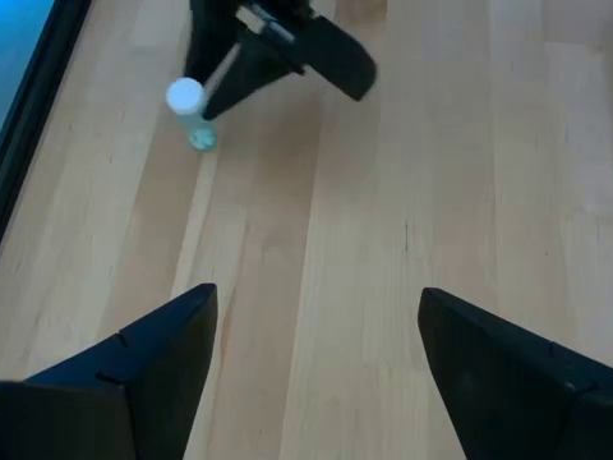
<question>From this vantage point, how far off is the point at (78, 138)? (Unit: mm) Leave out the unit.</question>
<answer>347</answer>
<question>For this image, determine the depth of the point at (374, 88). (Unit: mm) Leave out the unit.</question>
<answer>364</answer>
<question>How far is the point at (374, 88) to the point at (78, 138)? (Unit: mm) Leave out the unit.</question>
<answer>261</answer>
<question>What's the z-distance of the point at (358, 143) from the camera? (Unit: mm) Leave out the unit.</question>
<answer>345</answer>
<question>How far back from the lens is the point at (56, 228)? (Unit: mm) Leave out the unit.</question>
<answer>318</answer>
